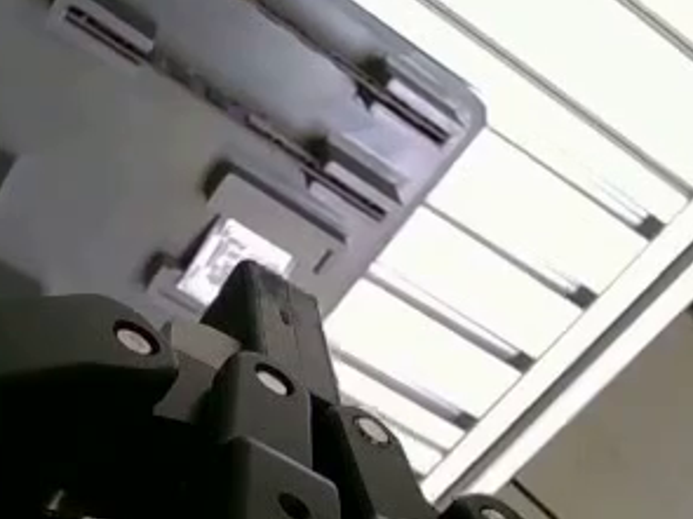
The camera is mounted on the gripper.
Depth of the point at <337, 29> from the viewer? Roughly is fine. 35 centimeters
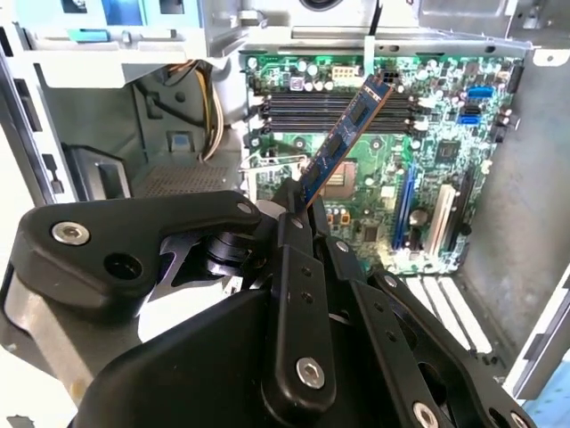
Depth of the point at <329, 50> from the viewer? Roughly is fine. 31 centimeters
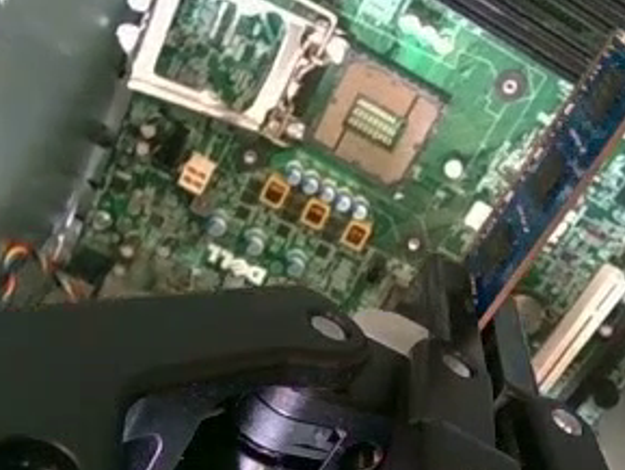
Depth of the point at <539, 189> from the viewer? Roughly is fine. 15 centimeters
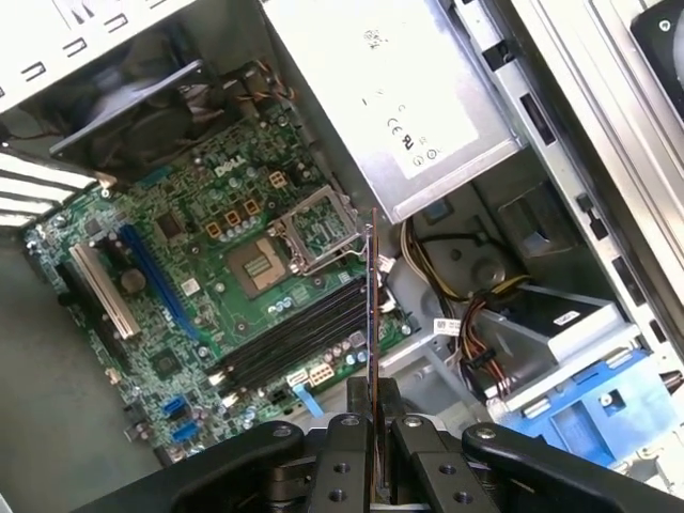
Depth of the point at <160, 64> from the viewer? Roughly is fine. 21 centimeters
